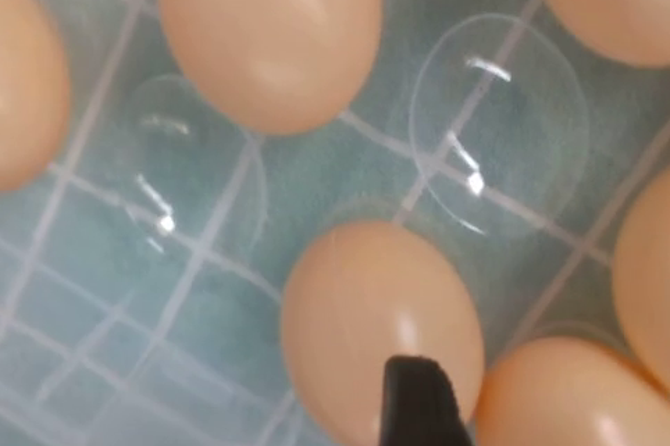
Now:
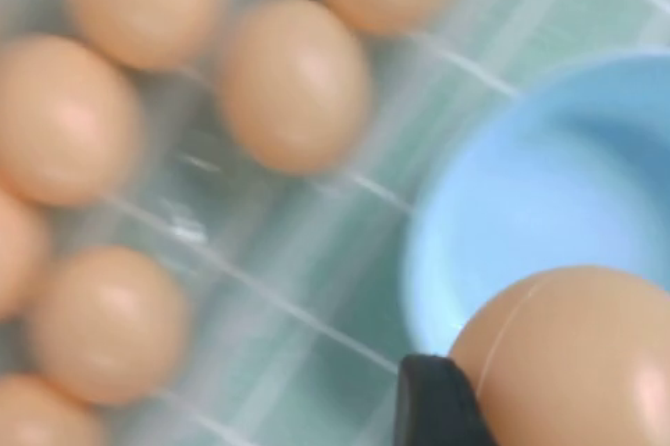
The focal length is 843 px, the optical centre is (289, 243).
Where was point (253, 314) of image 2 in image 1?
out of view
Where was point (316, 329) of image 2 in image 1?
out of view
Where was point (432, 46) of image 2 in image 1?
out of view
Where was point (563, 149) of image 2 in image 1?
out of view
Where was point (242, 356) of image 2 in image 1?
out of view
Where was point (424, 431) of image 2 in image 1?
on the gripper
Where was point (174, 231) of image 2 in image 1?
out of view
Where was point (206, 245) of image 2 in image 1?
out of view
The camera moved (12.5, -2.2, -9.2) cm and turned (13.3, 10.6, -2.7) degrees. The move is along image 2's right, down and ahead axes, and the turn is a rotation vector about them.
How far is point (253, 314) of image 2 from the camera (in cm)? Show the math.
In image 1: out of view, so can't triangulate
Depth by eye ≈ 27.6 cm
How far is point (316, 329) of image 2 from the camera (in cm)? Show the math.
In image 1: out of view, so can't triangulate
Depth by eye ≈ 27.6 cm
